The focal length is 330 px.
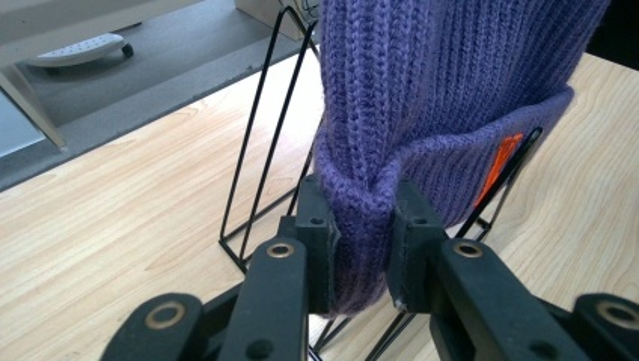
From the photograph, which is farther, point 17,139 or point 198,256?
point 17,139

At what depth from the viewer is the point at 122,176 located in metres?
0.345

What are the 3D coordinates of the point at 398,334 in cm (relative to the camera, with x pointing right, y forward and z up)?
(5.9, 24.4, -11.6)

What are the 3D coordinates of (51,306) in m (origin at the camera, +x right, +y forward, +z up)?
(-0.215, 0.260, -0.101)

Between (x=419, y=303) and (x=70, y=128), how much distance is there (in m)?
1.577

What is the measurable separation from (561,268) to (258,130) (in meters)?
0.329

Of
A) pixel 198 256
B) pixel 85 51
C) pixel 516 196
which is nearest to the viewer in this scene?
pixel 198 256

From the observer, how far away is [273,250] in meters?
0.070

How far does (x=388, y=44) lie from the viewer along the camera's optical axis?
72 millimetres

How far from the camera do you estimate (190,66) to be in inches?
60.40

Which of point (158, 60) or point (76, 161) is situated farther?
point (158, 60)

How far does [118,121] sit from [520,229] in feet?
4.698

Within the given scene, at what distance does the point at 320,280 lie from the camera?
76mm

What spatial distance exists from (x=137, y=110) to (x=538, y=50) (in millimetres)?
1496

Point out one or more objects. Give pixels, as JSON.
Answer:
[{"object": "wire stand", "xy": [259, 169]}]

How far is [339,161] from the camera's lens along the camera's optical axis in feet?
0.273

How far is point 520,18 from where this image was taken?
9.8cm

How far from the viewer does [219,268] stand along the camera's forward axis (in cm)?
27.9
